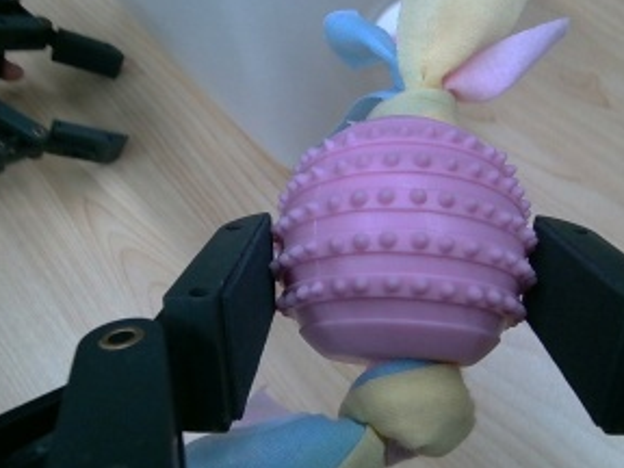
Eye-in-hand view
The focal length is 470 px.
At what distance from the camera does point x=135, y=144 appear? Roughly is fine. roughly 32 centimetres
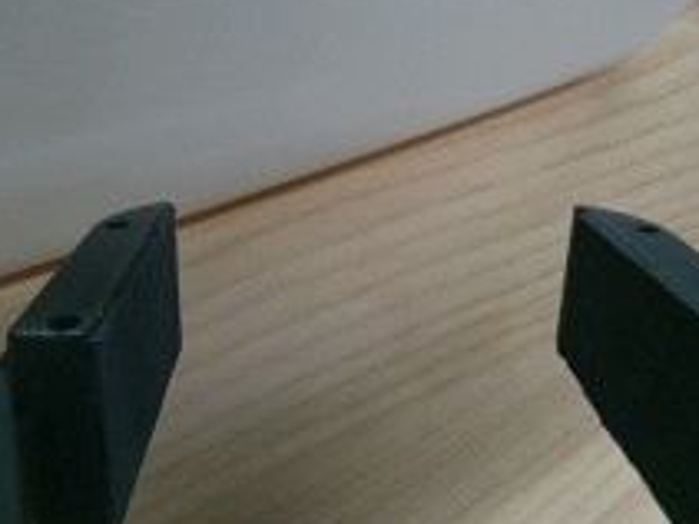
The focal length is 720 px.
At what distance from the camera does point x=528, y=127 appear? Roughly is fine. roughly 20 centimetres
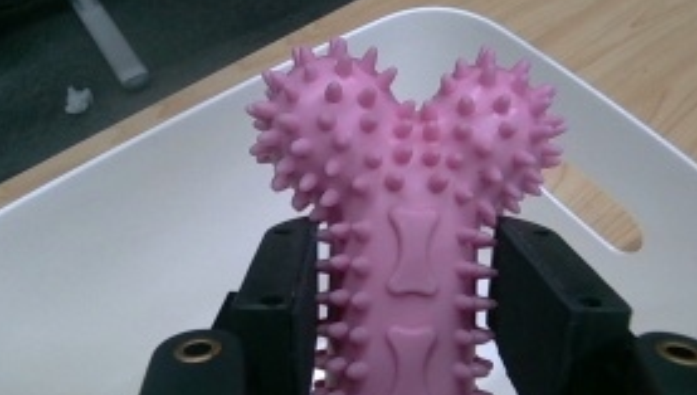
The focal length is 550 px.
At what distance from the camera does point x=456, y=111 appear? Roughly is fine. roughly 9 centimetres
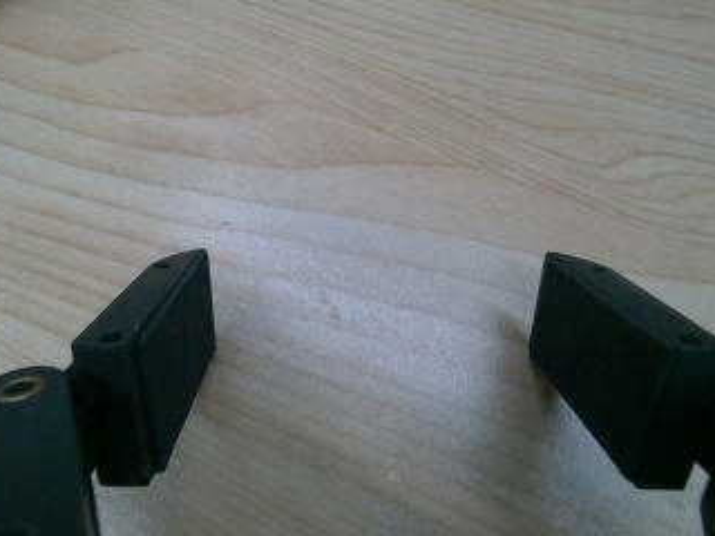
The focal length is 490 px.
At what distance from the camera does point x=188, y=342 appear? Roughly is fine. roughly 8 centimetres
